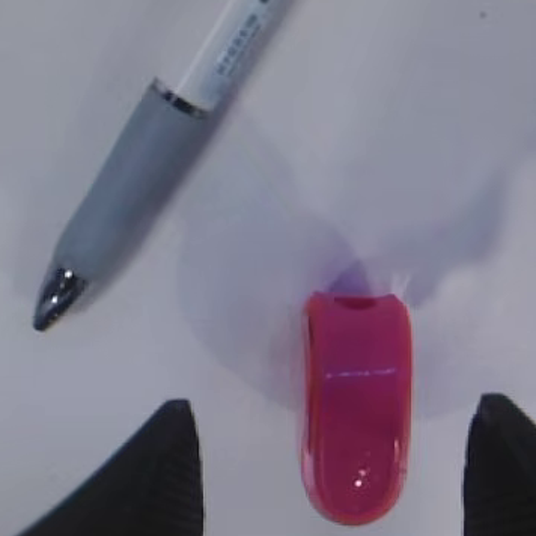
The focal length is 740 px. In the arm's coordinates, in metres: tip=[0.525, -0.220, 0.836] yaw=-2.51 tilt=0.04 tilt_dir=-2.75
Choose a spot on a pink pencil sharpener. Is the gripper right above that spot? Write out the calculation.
Pink pencil sharpener: at (357, 404)
Going straight down, the gripper lands at: (326, 381)
Offset right in the image ~ 0.006 m
Offset up in the image ~ -0.004 m
Image right, in the arm's axes = (cos(yaw), sin(yaw)) = (cos(-2.51), sin(-2.51)) = (-0.807, -0.590)
Image up, in the arm's axes = (-sin(yaw), cos(yaw)) = (0.590, -0.807)
Move = offset right * image right + offset up * image up = 0.006 * (-0.807, -0.590) + (-0.004) * (0.590, -0.807) = (-0.007, 0.000) m
Goal = tip + move = (0.525, -0.220) + (-0.007, 0.000) = (0.518, -0.220) m
Length of the move = sqrt((-0.007)**2 + 0.000**2) = 0.007 m
Lined up (within 0.02 m)? 0.007 < 0.02, so yes
